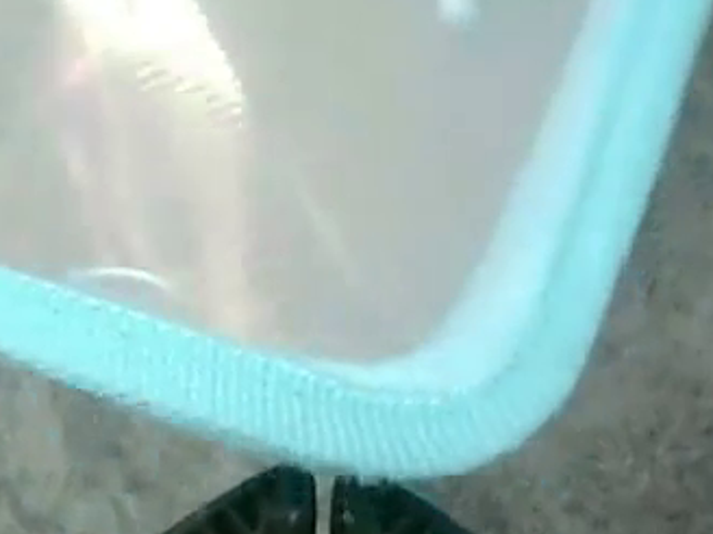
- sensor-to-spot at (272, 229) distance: 6.4 in
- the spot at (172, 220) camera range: 6.3 in
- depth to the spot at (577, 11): 6.7 in
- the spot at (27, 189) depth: 6.4 in
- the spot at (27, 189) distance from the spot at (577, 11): 3.8 in
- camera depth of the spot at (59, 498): 6.4 in
